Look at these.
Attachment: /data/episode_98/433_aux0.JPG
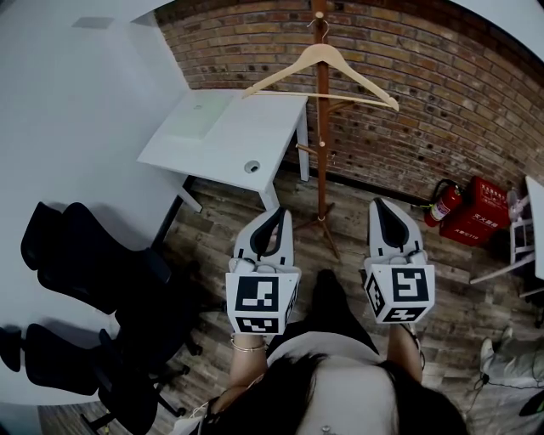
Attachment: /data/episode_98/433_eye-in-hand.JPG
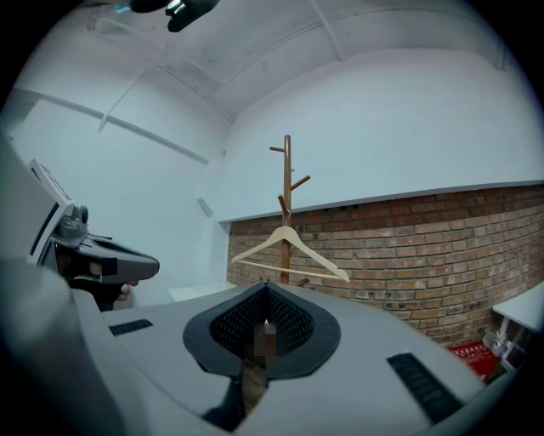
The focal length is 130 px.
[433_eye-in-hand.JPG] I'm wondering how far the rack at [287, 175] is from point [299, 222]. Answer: approx 468 millimetres
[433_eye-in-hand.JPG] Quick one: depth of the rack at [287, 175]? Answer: The depth is 525 millimetres.
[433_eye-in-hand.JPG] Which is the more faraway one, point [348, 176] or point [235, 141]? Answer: Point [235, 141] lies farther out.
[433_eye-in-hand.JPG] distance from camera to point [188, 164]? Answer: The depth is 1107 millimetres.
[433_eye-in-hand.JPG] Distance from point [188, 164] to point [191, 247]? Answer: I'd say 815 millimetres.
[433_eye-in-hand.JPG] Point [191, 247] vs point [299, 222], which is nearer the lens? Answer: Point [299, 222] is the nearer one.
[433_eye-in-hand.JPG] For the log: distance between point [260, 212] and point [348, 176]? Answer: ~637 millimetres
